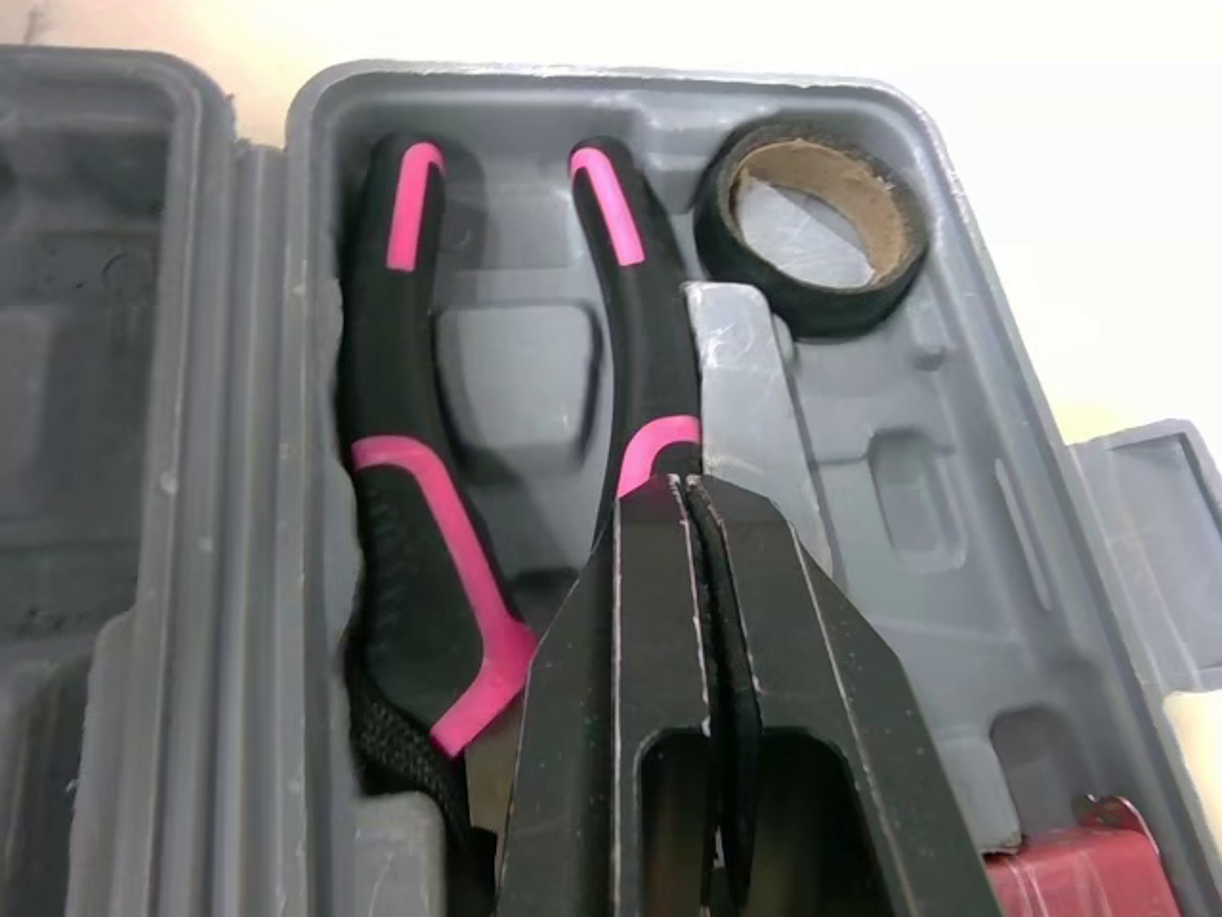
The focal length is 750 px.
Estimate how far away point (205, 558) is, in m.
0.084
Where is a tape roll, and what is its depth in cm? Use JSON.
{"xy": [791, 153], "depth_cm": 13.2}
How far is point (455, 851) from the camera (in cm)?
8.1
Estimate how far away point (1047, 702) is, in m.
0.104
